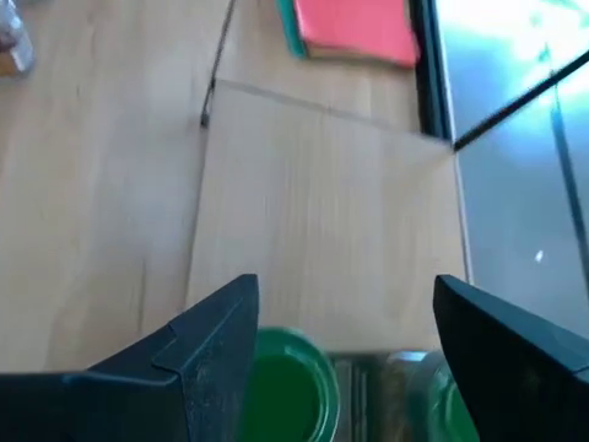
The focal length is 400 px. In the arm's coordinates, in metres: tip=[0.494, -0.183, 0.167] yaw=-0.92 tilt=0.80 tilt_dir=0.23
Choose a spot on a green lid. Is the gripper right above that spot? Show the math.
Green lid: pixel (292, 392)
Spot straight below the gripper: (222, 336)
Offset right in the image ≈ -0.006 m (measured in the arm's xy plane; from this camera angle, the point appears right of the landing spot)
Offset up in the image ≈ -0.027 m
Image right, in the arm's axes = (cos(yaw), sin(yaw)) = (cos(-0.92), sin(-0.92)) = (0.606, -0.796)
Image up, in the arm's axes = (-sin(yaw), cos(yaw)) = (0.796, 0.606)
Move = offset right * image right + offset up * image up = -0.006 * (0.606, -0.796) + (-0.027) * (0.796, 0.606) = (-0.025, -0.012) m
Goal = tip + move = (0.494, -0.183) + (-0.025, -0.012) = (0.469, -0.195) m
Length of the move = sqrt((-0.025)^2 + (-0.012)^2) = 0.028 m
Lined up (within 0.02 m)? 0.028 >= 0.02, so no
